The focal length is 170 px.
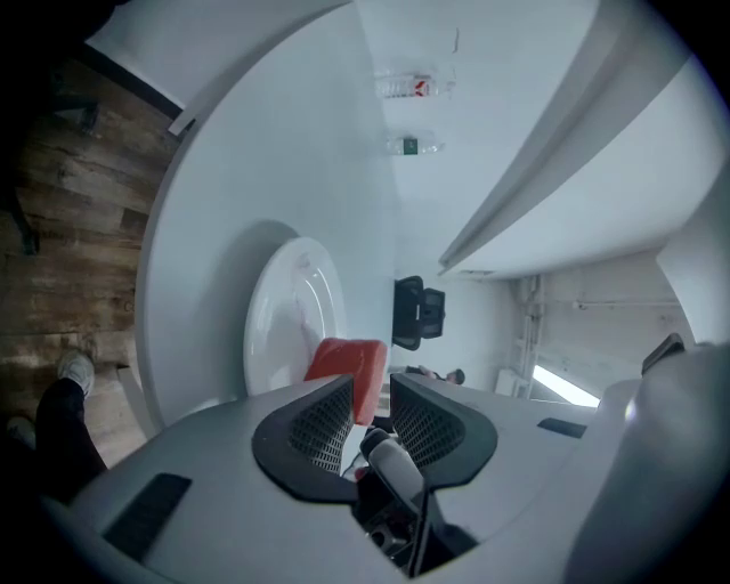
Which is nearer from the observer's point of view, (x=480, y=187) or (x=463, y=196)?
(x=480, y=187)

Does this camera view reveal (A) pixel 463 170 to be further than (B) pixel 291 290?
Yes

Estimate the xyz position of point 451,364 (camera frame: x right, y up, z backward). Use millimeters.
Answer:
(1630, -1430, -3061)

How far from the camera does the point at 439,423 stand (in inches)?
2.56

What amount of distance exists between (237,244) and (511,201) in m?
1.27

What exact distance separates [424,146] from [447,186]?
0.35 metres

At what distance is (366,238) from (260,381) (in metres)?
0.28

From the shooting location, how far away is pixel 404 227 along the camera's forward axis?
1.45 meters

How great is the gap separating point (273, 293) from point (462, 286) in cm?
364.5

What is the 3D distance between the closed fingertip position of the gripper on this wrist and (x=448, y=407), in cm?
5.4

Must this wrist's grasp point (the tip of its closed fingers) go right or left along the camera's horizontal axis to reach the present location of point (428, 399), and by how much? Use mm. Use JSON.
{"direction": "right", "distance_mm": 21}

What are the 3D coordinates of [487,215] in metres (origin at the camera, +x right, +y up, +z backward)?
(0.859, 0.553, -1.038)

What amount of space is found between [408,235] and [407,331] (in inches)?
38.90

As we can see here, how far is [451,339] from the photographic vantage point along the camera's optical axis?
3.12 m

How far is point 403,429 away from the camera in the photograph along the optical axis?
9.0cm

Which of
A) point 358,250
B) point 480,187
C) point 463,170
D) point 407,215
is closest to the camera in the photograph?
point 358,250

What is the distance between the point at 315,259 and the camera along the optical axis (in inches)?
4.52

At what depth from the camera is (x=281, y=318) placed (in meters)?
0.09

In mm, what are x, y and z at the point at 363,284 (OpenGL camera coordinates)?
(-8, 13, -298)

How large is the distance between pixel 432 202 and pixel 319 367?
3.834ft

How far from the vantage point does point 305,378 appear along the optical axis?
124 mm

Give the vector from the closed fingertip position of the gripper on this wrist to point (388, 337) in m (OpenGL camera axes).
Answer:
(0.088, -0.162, -0.690)

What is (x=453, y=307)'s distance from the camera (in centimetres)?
317.4

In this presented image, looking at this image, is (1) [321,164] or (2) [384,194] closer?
(1) [321,164]

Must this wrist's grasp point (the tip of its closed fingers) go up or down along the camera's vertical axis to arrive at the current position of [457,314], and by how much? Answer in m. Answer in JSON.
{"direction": "down", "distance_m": 0.386}

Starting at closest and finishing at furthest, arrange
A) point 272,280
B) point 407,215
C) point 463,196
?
point 272,280
point 463,196
point 407,215

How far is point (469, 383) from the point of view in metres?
2.94
